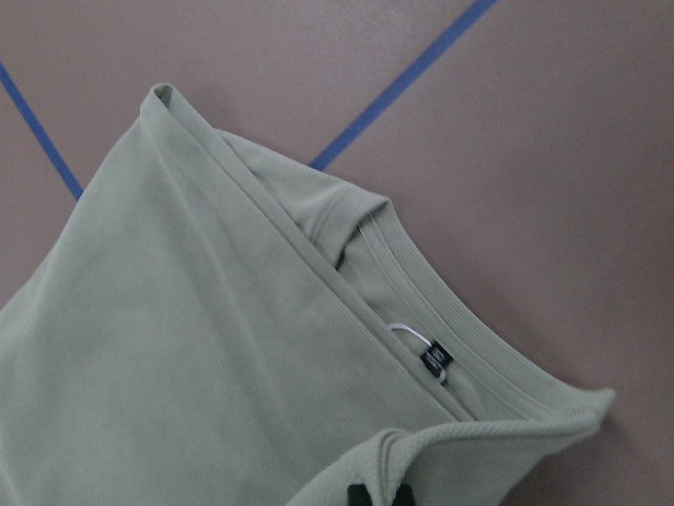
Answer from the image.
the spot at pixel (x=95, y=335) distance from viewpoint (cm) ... 36
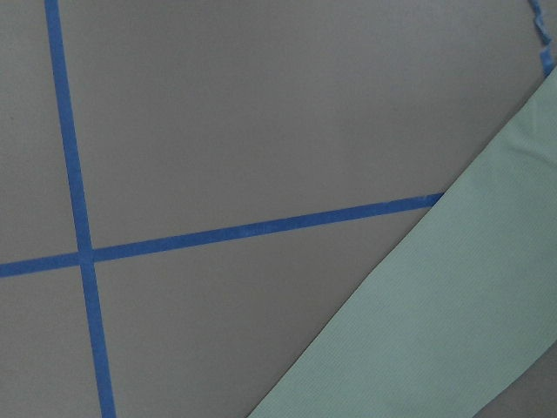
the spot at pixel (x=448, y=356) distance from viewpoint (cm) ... 32
